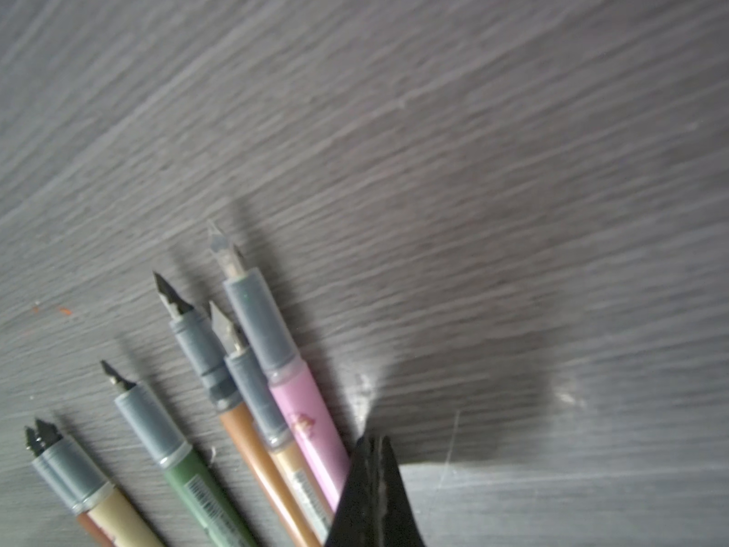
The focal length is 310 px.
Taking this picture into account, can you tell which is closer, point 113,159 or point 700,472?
point 700,472

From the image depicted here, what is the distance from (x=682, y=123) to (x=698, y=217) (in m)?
0.02

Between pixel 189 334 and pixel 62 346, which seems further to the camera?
pixel 62 346

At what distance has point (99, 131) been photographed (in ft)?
0.30

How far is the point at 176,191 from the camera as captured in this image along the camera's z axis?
9.0 centimetres

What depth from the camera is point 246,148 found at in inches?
3.17

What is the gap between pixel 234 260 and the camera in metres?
0.08

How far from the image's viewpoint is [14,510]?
7.58 inches

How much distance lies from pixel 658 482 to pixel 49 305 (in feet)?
0.67

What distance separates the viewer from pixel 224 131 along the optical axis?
0.08 m

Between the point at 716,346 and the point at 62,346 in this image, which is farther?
the point at 62,346

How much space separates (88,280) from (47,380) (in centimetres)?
6.4

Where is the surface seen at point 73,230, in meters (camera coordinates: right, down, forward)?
(-0.098, -0.014, 0.107)

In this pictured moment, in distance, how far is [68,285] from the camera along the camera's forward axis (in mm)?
116

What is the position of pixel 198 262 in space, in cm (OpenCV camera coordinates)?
(-5.0, -0.3, 9.5)

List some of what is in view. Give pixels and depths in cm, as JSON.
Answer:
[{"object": "grey wood-grain tabletop", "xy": [524, 190], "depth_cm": 6.4}, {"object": "slim muted pens", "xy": [182, 477], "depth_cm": 11.3}]

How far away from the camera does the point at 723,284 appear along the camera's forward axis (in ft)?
0.19

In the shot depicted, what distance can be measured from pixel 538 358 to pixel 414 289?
34 millimetres
